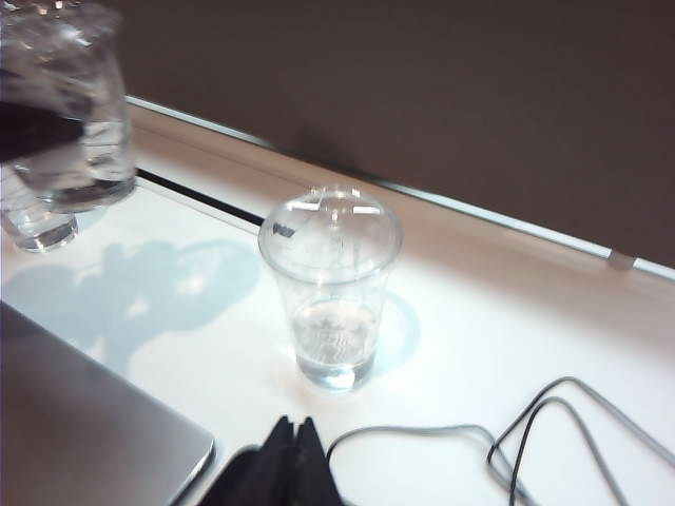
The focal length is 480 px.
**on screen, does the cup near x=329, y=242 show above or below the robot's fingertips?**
In the image, the cup near x=329, y=242 is above the robot's fingertips.

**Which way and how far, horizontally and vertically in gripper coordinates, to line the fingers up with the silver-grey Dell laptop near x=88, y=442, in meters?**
You'd move 0.176 m to the left and 0.213 m down.

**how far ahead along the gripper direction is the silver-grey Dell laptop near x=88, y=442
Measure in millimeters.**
156 mm along the approach axis.

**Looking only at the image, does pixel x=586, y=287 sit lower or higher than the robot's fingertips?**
Pixel x=586, y=287 is higher in the image.

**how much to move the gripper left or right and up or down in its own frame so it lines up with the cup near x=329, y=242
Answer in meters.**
To line the gripper up with the cup near x=329, y=242 in its own frame, it should move 0.004 m to the left and 0.074 m down.

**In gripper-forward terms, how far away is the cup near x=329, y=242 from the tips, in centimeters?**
20.2 cm along the approach axis.

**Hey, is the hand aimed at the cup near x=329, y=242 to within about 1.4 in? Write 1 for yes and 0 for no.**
0

